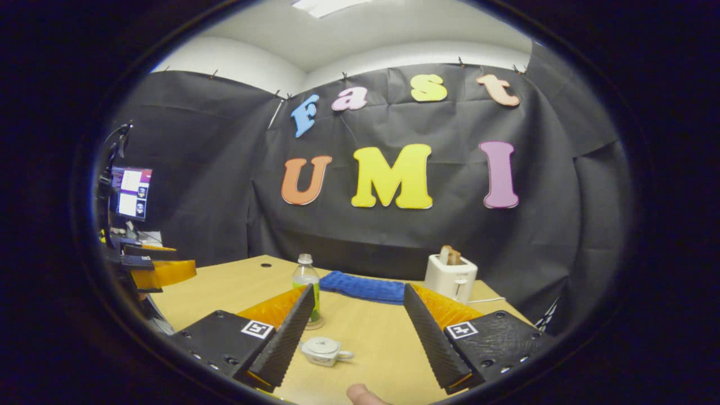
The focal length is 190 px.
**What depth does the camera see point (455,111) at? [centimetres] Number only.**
62

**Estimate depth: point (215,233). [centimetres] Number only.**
90

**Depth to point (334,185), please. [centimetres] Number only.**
88

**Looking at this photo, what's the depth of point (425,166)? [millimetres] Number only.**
682

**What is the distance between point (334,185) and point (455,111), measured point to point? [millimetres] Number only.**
723

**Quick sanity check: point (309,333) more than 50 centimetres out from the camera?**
No.

